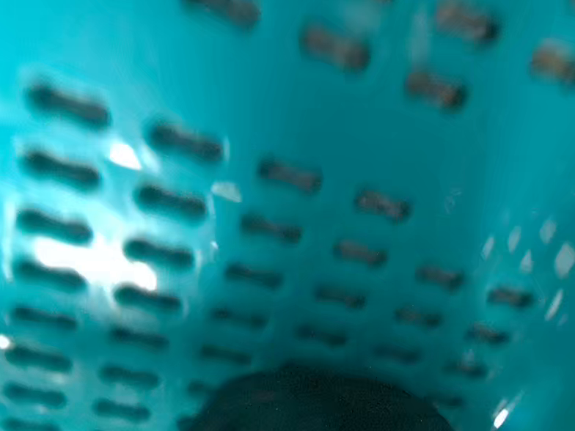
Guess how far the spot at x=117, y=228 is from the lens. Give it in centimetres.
8.7 cm

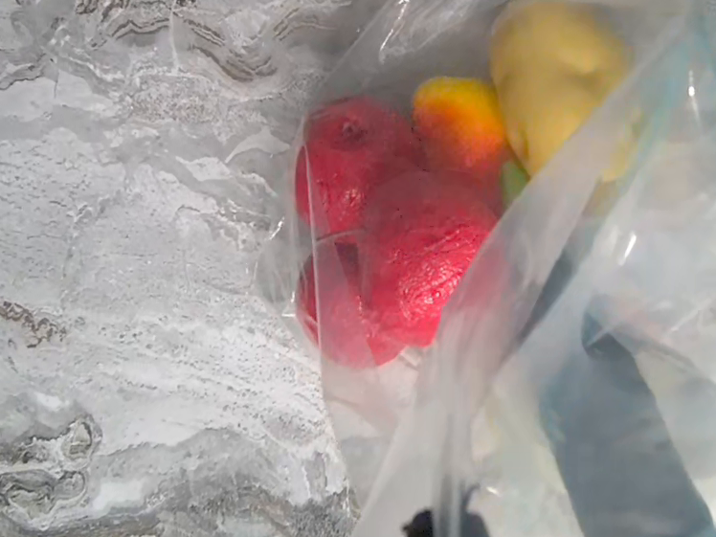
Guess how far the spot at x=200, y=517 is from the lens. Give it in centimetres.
38.9 cm

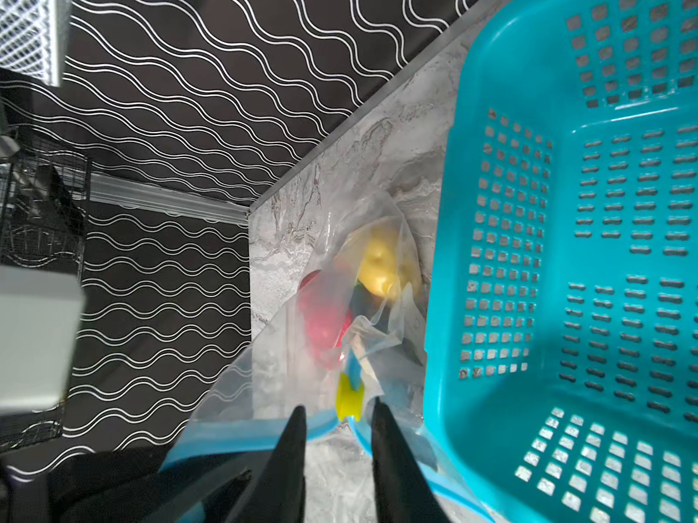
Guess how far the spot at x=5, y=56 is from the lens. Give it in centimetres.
18.0 cm

